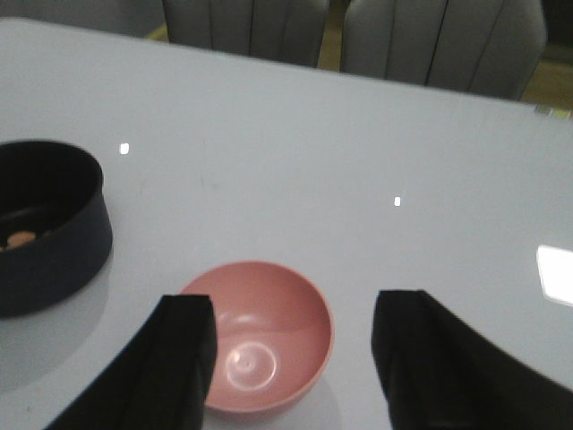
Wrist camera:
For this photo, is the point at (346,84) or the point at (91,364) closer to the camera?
The point at (91,364).
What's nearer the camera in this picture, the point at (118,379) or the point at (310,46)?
The point at (118,379).
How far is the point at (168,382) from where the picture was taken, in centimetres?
7.4 centimeters.
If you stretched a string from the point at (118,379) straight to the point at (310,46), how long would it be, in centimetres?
109.1 centimeters.
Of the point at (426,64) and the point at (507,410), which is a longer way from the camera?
The point at (426,64).
